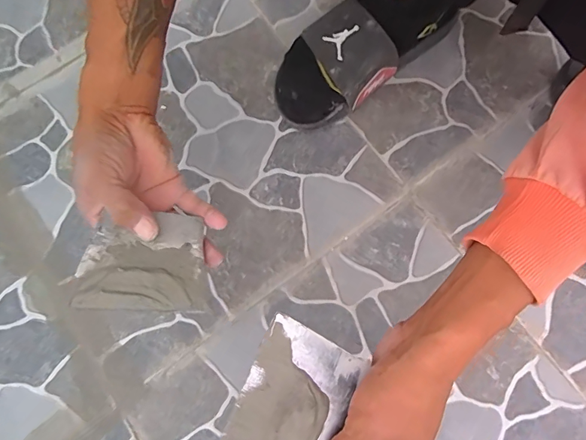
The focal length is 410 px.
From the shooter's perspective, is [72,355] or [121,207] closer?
[121,207]

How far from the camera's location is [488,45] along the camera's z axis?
1.664 ft

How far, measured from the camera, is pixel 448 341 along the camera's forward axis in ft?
0.833

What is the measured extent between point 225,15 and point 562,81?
0.432 metres

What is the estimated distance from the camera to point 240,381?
0.432 m

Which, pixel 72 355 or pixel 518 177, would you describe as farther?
pixel 72 355

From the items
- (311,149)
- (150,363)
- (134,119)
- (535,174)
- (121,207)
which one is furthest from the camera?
(311,149)

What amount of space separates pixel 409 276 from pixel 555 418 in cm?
20.1

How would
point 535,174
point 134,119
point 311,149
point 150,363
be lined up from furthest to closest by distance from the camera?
point 311,149
point 150,363
point 134,119
point 535,174

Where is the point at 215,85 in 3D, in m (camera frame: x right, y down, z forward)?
(-0.098, -0.172, 0.530)

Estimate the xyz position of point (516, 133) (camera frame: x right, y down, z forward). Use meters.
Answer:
(0.271, -0.104, 0.485)

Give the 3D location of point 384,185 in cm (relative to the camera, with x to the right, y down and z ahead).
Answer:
(10.9, -4.1, 48.2)

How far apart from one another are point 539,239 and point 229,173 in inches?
13.66

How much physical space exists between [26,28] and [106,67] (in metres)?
0.337

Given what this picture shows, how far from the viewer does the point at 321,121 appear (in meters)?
0.494

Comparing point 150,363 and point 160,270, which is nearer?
point 160,270

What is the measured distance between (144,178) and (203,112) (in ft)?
0.647

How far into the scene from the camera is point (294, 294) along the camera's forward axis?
0.456 metres

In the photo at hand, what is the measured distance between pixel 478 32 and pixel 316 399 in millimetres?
480

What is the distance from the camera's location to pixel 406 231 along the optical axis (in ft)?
1.531

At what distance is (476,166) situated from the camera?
47.8 centimetres

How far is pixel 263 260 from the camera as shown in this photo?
0.470m

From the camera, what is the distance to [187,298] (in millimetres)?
316
